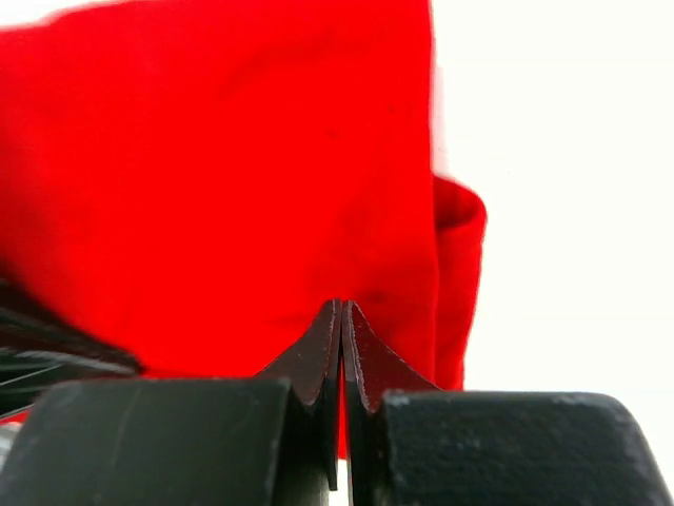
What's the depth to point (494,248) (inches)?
approx. 7.1 in
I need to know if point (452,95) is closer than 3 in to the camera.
nope
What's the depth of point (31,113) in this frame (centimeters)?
approx. 18.4 cm
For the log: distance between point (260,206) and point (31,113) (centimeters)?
approx. 11.7 cm
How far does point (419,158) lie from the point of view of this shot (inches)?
approx. 6.0 in
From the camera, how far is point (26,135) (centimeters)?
approx. 18.8 cm
